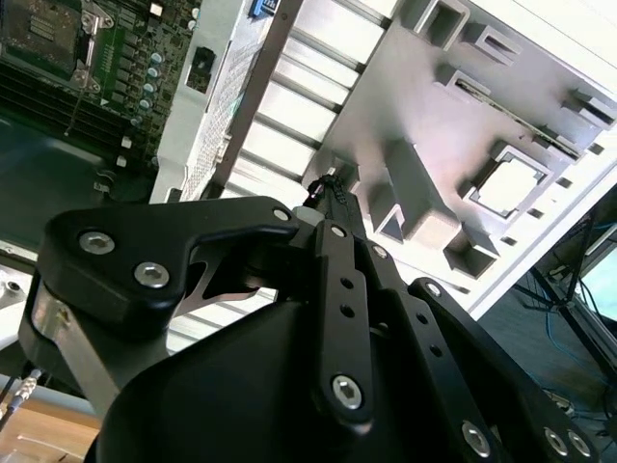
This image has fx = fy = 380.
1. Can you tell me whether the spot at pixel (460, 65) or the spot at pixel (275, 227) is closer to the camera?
The closer one is the spot at pixel (275, 227).
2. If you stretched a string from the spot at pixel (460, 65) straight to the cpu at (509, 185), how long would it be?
It comes to 12.2 cm.
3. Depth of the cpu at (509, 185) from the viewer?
Somewhere near 36.0 cm.
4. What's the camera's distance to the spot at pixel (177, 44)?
The spot at pixel (177, 44) sits about 30.7 cm away.
